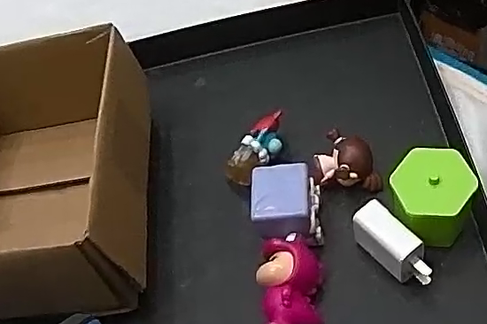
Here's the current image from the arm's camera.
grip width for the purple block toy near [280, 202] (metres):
0.038
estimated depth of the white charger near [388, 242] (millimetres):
400
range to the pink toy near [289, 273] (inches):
15.7
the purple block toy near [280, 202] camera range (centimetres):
41.7
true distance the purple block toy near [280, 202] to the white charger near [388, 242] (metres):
0.073
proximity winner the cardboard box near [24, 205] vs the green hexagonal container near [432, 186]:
green hexagonal container
